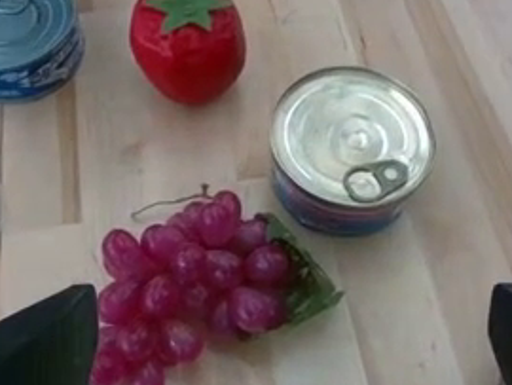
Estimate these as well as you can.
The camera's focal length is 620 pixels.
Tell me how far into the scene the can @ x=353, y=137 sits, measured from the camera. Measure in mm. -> It's about 315 mm away.
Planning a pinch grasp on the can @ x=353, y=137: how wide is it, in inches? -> I'd say 3.2 in.
